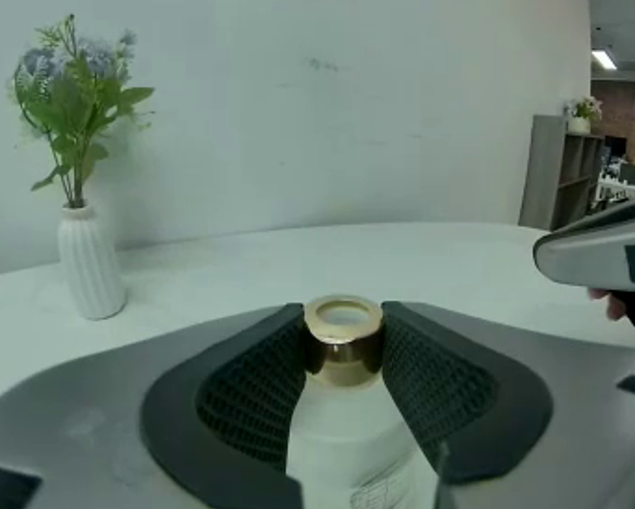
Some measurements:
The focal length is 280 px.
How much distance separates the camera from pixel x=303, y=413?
Roughly 21.1 cm.
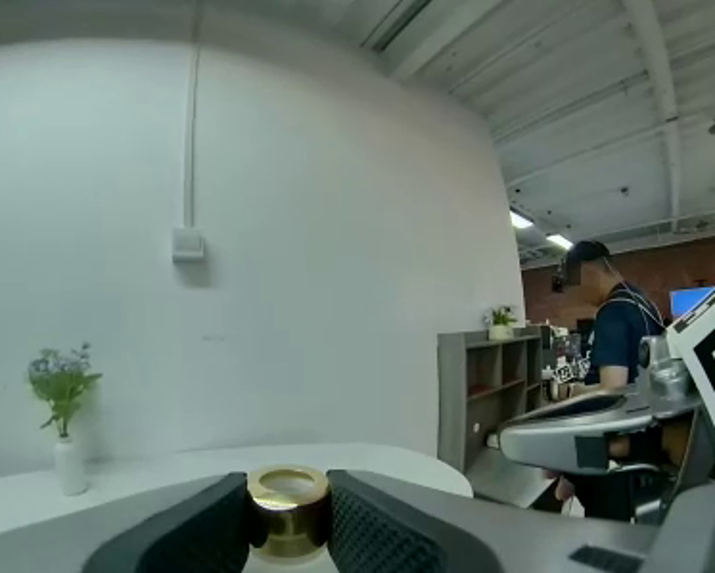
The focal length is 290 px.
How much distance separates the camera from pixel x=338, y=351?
Roughly 91.1 cm.
